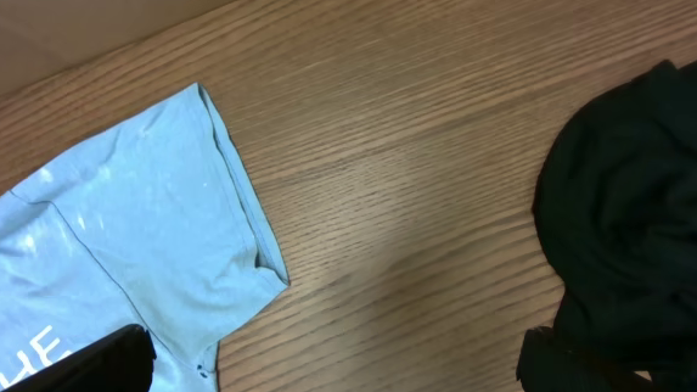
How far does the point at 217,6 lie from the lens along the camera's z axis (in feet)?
1.129

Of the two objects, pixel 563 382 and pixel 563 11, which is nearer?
pixel 563 382

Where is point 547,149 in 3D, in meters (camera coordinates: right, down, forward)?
(0.154, -0.036, 0.309)

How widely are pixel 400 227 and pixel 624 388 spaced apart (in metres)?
0.246

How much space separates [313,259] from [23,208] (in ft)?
0.819

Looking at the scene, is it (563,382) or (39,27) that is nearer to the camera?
(563,382)

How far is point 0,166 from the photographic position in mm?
342

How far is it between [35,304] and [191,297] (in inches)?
5.44

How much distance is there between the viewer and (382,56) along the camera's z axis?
328mm

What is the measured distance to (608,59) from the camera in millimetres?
314

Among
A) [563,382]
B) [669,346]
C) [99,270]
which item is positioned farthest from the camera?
[99,270]

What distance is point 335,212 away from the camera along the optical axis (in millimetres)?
316

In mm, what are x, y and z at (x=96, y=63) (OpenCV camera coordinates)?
(-227, -119, 347)

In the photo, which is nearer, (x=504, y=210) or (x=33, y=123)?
(x=504, y=210)

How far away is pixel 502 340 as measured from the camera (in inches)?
11.55

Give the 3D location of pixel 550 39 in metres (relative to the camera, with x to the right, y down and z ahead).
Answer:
(0.161, -0.125, 0.319)

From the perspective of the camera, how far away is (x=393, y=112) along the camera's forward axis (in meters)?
0.322

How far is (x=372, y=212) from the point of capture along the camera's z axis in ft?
1.028

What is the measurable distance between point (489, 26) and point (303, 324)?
0.282 meters

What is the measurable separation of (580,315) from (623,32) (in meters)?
0.222

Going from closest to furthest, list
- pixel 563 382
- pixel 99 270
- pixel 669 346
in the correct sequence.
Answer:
pixel 563 382, pixel 669 346, pixel 99 270

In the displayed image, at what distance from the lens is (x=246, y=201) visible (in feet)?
1.050

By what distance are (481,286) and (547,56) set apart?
18.9 centimetres
